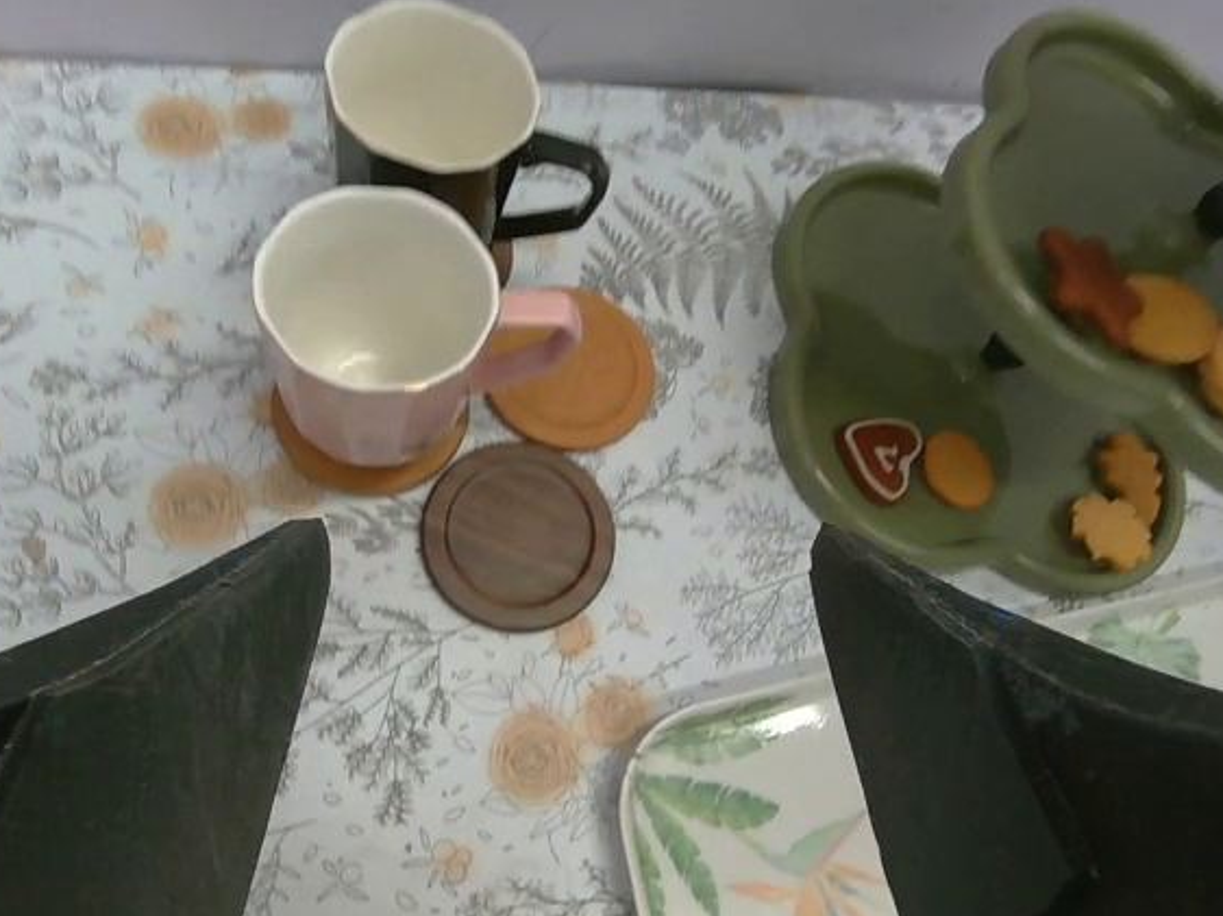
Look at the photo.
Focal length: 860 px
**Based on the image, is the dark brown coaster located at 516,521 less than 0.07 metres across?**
nope

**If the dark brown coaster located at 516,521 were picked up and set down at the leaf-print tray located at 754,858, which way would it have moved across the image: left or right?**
right

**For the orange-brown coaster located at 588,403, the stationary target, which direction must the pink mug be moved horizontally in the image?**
right

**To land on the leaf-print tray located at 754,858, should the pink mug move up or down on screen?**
down

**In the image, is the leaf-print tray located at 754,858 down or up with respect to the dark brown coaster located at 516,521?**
down

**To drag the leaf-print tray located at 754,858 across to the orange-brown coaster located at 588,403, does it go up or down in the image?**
up

